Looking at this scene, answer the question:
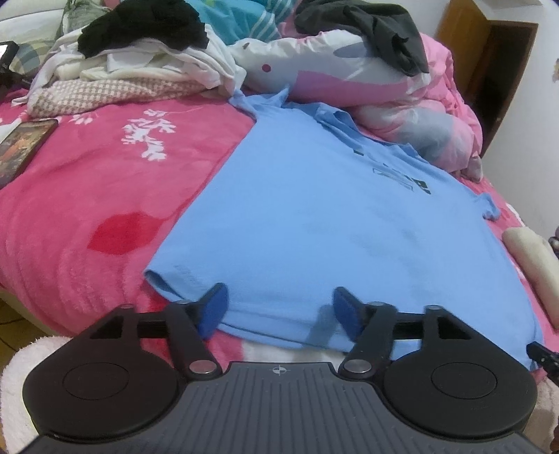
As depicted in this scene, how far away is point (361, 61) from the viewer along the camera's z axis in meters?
0.464

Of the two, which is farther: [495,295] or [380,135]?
[380,135]

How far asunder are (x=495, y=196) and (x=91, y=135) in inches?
43.87

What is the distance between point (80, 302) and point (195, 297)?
86 mm

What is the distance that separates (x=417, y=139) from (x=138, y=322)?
2.139 feet

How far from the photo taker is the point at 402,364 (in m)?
0.059

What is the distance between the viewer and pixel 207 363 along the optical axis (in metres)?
0.063

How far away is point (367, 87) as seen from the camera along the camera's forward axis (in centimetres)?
51.4

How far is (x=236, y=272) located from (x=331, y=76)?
498 millimetres

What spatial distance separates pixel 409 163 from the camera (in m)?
0.504

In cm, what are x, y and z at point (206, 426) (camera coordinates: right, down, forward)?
(-1.5, 4.0, 4.1)

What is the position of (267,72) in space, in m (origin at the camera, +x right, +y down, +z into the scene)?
(-0.030, -0.343, 0.490)

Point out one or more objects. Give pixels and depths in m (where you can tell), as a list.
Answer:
- light blue T-shirt (314, 216): 0.237 m
- pink cover (87, 209): 0.163 m
- phone (20, 146)

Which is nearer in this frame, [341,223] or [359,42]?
[341,223]

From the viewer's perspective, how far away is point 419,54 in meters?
0.473

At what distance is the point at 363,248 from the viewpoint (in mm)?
223

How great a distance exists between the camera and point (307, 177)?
0.292 meters

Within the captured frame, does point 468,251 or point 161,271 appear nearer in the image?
point 161,271
